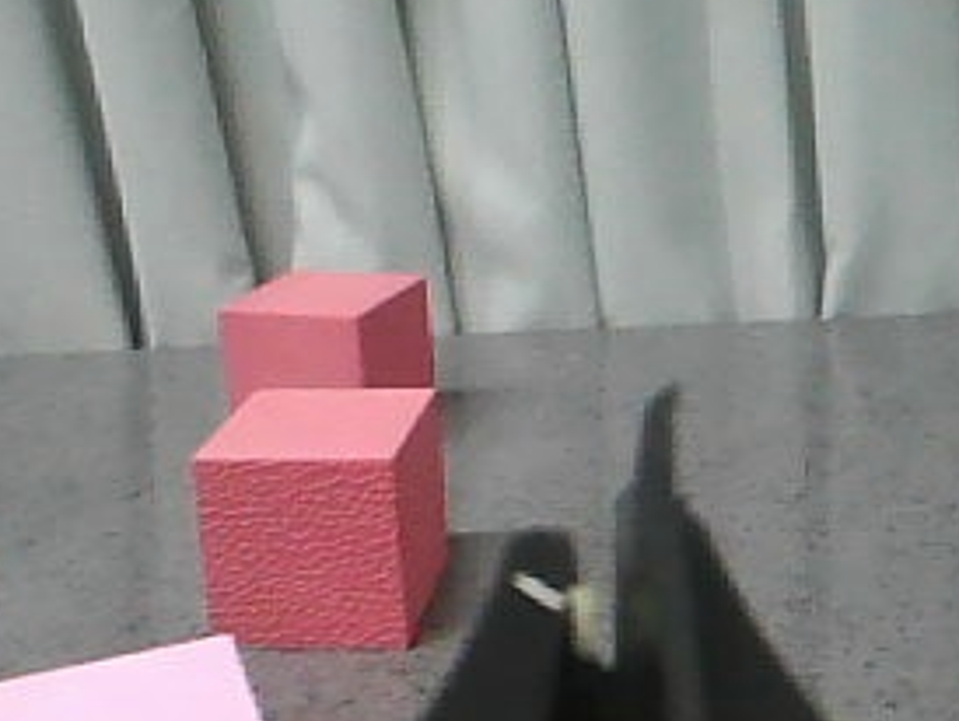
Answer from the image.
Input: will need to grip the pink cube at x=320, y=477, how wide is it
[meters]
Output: 0.078 meters
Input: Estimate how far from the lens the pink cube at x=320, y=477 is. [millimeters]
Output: 496 millimeters from the camera.
